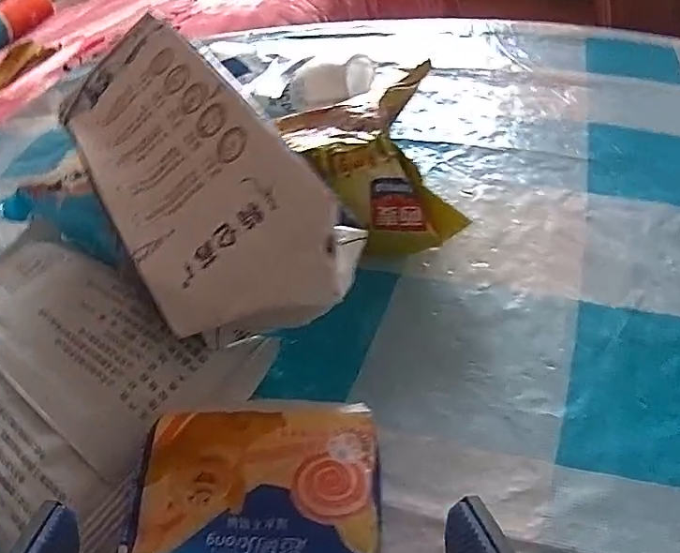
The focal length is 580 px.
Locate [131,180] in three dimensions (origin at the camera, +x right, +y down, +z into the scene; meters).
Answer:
(-0.063, -0.031, 0.167)

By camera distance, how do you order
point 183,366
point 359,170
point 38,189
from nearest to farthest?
1. point 183,366
2. point 359,170
3. point 38,189

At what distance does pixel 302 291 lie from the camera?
0.137 m

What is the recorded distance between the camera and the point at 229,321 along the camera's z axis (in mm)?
139

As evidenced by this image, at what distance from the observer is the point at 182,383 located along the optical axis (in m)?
0.148

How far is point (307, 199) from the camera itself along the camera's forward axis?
140 mm

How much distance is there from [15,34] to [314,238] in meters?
2.242

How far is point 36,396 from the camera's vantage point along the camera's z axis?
143 mm

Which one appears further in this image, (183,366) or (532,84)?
(532,84)

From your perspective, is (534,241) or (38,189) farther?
(38,189)

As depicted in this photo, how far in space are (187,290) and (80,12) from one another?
2.028m

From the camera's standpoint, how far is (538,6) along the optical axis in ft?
6.745

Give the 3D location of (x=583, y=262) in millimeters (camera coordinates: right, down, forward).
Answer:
(77, -6, 172)

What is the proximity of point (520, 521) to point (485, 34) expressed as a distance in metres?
0.294

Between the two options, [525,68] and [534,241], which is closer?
[534,241]

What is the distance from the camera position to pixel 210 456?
4.90 inches

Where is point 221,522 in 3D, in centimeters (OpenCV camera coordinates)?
(-2.5, 5.3, 11.4)

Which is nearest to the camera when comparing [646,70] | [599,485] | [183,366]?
[599,485]

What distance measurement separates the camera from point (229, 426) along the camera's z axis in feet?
0.423

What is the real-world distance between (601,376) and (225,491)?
0.100 meters

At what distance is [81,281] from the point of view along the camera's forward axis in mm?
181

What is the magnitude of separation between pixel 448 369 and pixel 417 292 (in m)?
0.031
